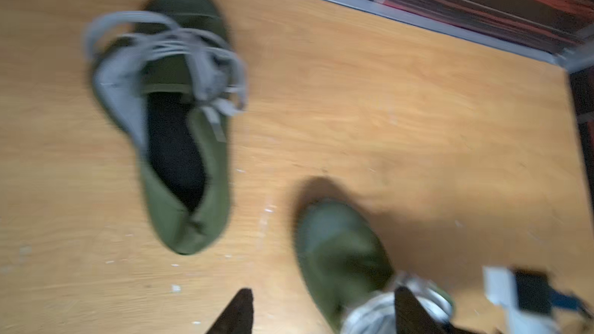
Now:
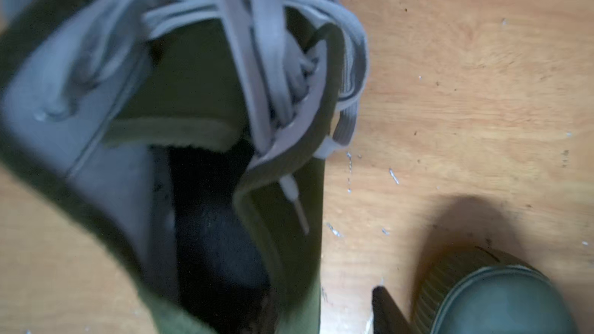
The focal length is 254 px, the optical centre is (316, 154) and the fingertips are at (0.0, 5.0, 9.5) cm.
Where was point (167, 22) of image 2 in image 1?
[159, 54]
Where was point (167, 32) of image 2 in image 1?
[158, 57]
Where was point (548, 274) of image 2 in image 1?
[357, 187]
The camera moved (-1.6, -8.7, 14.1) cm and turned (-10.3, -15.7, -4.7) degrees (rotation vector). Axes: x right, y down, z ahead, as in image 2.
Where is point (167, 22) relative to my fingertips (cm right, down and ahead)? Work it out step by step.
In image 1: (159, 54)
Lens distortion: small
With the camera's turn undone = (159, 54) rotated by (10.3, 15.7, 4.7) degrees = (244, 3)
Disparity in x = 244 − 167 = 77 px
Pixels from centre = 244 − 316 = -72 px
Depth = (focal length × move right − pixels from centre × move ahead) ÷ disparity = (254 × (-1.6) − (-72) × 14.1) ÷ 77 = (-406.4 − (-1015.2)) ÷ 77 = 608.8 ÷ 77 = 7.9 cm
Right of the camera ≈ -4.7 cm
Down from the camera ≈ -3.9 cm
Offset = (right, down, depth) − fingertips = (-4.7, -3.9, 7.9) − (0.0, 5.0, 9.5) = (-4.7, -8.9, -1.6) cm
Between the fingers? no
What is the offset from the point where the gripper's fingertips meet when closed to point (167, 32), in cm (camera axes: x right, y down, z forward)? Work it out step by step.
In image 1: (158, 57)
Lens distortion: small
With the camera's turn undone = (158, 57) rotated by (10.3, 15.7, 4.7) degrees = (243, 6)
Disparity in x = 243 − 167 = 76 px
Pixels from centre = 243 − 316 = -73 px
Depth = (focal length × move right − pixels from centre × move ahead) ÷ disparity = (254 × (-1.6) − (-73) × 14.1) ÷ 76 = (-406.4 − (-1029.3)) ÷ 76 = 622.9 ÷ 76 = 8.2 cm
Right of the camera ≈ -4.8 cm
Down from the camera ≈ -3.7 cm
Offset = (right, down, depth) − fingertips = (-4.8, -3.7, 8.2) − (0.0, 5.0, 9.5) = (-4.8, -8.7, -1.3) cm
Between the fingers? no
